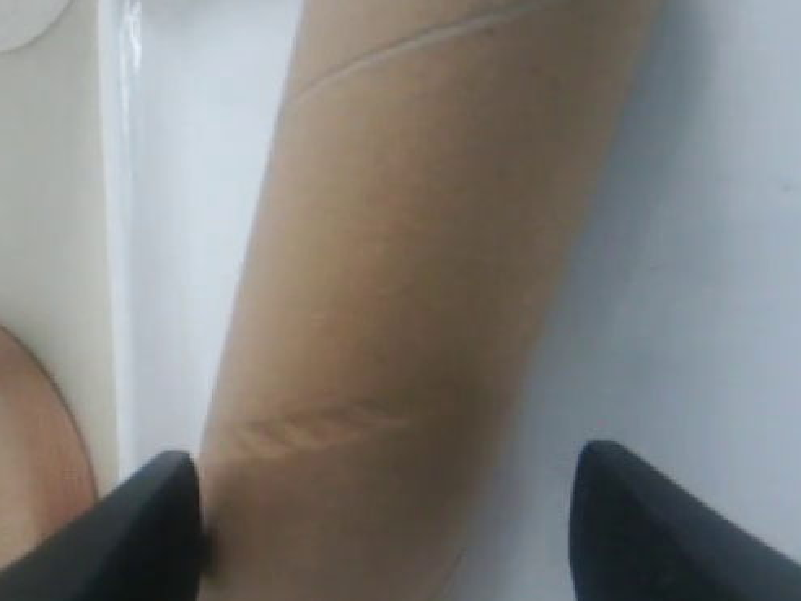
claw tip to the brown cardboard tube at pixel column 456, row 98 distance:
6.4 cm
